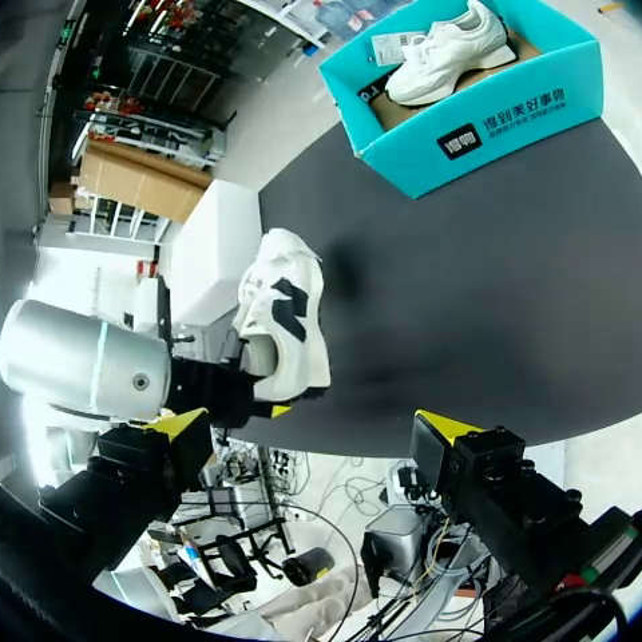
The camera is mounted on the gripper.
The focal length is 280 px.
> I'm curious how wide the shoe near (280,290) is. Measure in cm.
The shoe near (280,290) is roughly 13.0 centimeters across.
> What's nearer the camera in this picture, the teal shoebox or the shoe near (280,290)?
In this photo, of the teal shoebox and the shoe near (280,290), the one closer to the camera is the teal shoebox.
